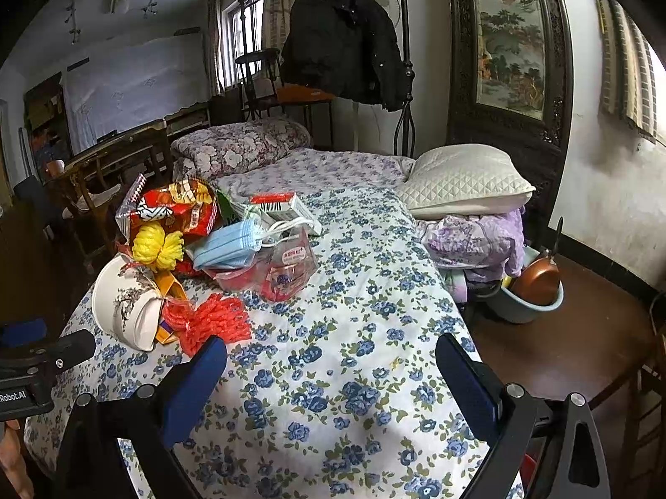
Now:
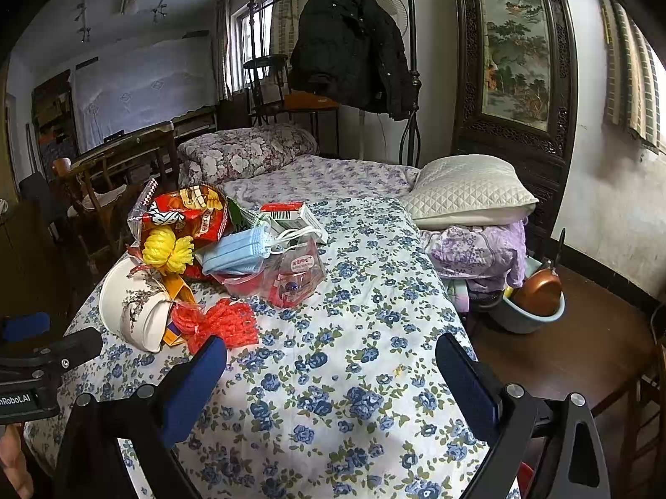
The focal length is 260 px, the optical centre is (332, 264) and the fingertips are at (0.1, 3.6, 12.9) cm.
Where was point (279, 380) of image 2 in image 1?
[273, 376]
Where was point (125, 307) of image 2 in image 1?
[117, 306]
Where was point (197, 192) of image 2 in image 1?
[186, 186]
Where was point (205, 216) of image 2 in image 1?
[195, 210]
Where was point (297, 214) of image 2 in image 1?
[288, 205]
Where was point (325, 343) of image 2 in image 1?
[319, 336]
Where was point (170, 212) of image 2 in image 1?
[158, 207]
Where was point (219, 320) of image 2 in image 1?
[209, 316]
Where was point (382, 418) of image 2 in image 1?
[378, 414]
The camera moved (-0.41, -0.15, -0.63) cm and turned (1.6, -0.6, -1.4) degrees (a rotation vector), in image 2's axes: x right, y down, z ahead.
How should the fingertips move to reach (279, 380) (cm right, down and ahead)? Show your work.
In image 1: (273, 376)
Lens distortion: small
With the camera's turn undone = (273, 376) rotated by (-1.6, 0.6, 1.4) degrees = (272, 383)
Shift in x = 272 - 279 = -7 px, too small to triangulate
Depth by eye ≈ 18.2 cm
Right of the camera ≈ -4.0 cm
Down from the camera ≈ 8.9 cm
From the fingertips = (right, down, depth) - fingertips = (-4.0, 8.9, 18.2) - (0.1, 3.6, 12.9) = (-4.1, 5.3, 5.3) cm
Between the fingers? no
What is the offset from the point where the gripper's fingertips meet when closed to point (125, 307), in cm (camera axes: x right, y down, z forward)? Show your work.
In image 1: (117, 306)
Lens distortion: too large to triangulate
Depth by eye ≈ 17.9 cm
Right of the camera ≈ -19.0 cm
Down from the camera ≈ 4.0 cm
From the fingertips = (right, down, depth) - fingertips = (-19.0, 4.0, 17.9) - (0.1, 3.6, 12.9) = (-19.1, 0.4, 5.0) cm
Between the fingers? no
